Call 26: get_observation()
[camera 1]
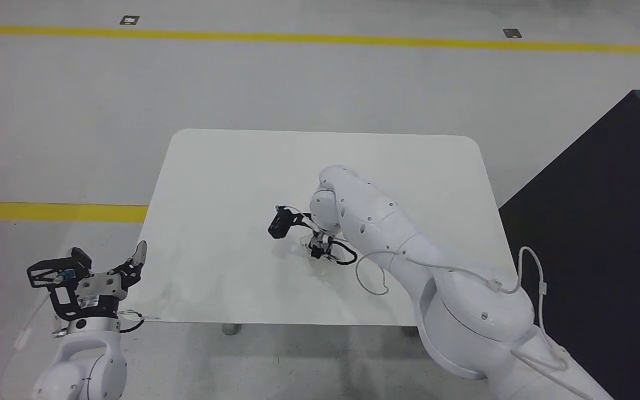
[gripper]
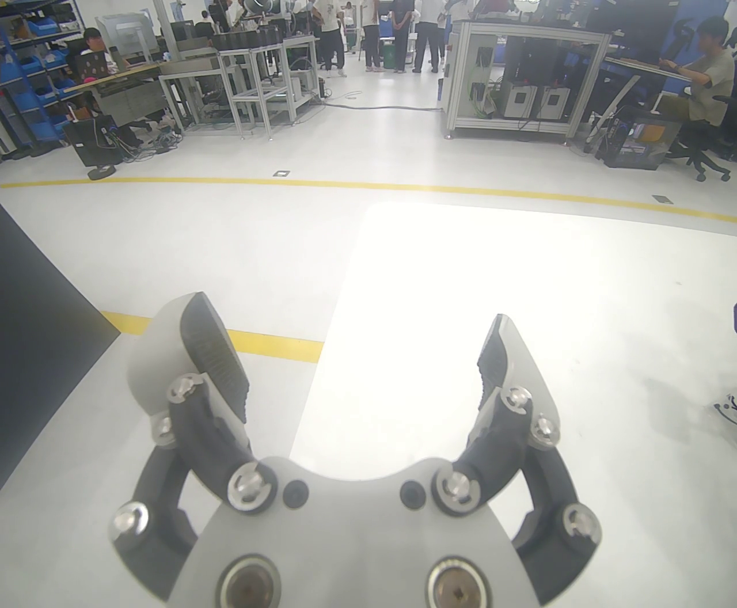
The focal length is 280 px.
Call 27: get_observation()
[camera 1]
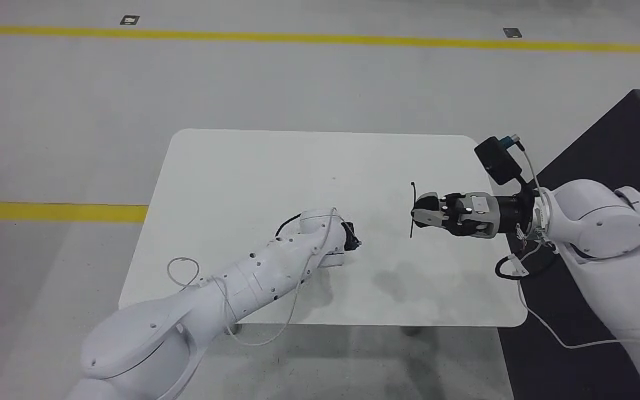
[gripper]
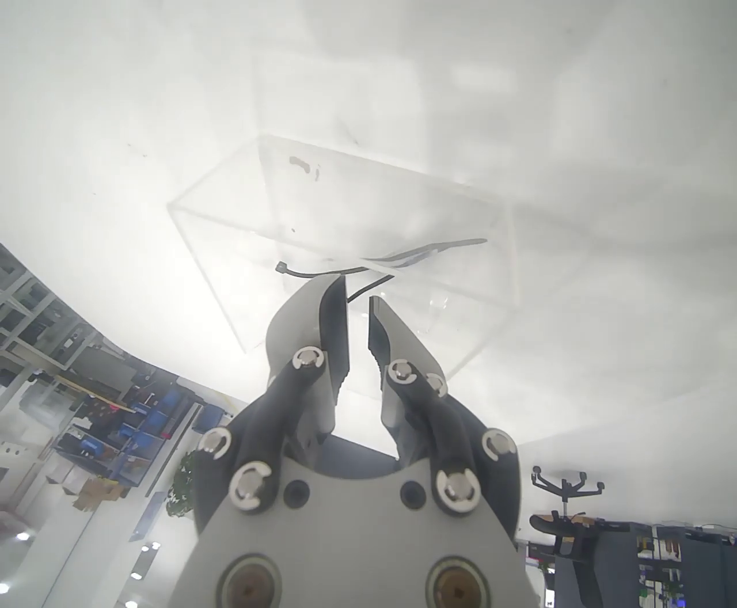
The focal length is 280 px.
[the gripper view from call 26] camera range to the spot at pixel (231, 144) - 10 feet
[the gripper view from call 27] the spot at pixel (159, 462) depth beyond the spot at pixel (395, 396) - 14 feet
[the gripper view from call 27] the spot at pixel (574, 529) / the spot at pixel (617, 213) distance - 11 feet
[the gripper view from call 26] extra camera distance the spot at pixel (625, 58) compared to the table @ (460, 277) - 5 feet
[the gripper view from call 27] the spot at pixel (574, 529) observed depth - 7 feet
